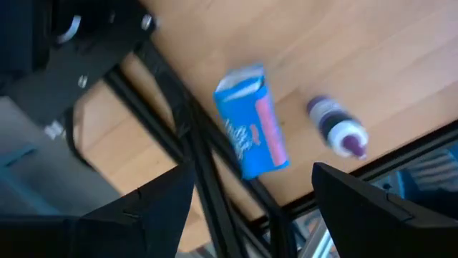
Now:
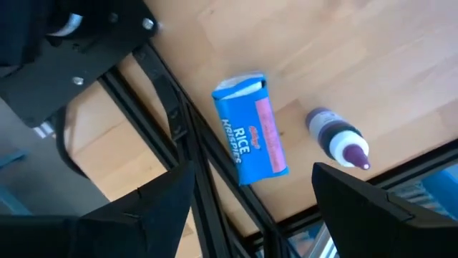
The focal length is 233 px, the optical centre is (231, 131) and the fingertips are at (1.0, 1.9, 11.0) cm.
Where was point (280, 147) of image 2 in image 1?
[281, 140]
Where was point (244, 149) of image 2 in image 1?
[245, 147]
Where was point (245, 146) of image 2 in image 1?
[247, 144]
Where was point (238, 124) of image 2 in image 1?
[239, 123]
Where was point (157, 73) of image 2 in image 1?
[158, 70]
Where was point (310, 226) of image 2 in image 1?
[314, 208]
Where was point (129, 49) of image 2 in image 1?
[129, 48]
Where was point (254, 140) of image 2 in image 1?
[255, 137]
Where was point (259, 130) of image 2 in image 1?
[259, 127]
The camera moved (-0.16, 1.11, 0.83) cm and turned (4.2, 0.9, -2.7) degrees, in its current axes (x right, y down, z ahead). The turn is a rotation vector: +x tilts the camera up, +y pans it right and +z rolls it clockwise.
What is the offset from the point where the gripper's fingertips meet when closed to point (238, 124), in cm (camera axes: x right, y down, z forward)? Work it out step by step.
In image 1: (239, 123)
Lens distortion: small
Without the rotation = (239, 123) rotated by (-4.2, -0.9, 2.7) degrees = (235, 140)
Shift in y = 140 - 124 = 16 px
Pixels from centre = 140 - 131 = 9 px
Depth = (focal length * move down - pixels from centre * move ahead) / shift = (233 * 1.11 - 9 * 0.83) / 16 = (258.63 - 7.47) / 16 = 251.16 / 16 = 15.7 cm
Right of the camera = (x - centre x) * depth / focal length = (238 - 231) * 15.7 / 233 = 0.5 cm
Down from the camera = (y - centre y) * depth / focal length = (124 - 131) * 15.7 / 233 = -0.5 cm
From the fingertips = (right, down, depth) - fingertips = (0.5, -0.5, 15.7) - (1.0, 1.9, 11.0) = (-0.5, -2.4, 4.7) cm
If I closed now, would that point be between the fingertips? no
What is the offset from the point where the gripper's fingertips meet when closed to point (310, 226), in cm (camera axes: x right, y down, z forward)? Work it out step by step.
In image 1: (314, 208)
Lens distortion: small
Without the rotation = (314, 208) rotated by (-4.2, -0.9, 2.7) degrees = (308, 231)
Shift in y = 231 - 226 = 5 px, too small to triangulate
Estimated depth ≈ 31.8 cm
Right of the camera ≈ 11.0 cm
Down from the camera ≈ 13.1 cm
From the fingertips = (right, down, depth) - fingertips = (11.0, 13.1, 31.8) - (1.0, 1.9, 11.0) = (10.0, 11.2, 20.8) cm
If I closed now, would that point be between the fingertips? no
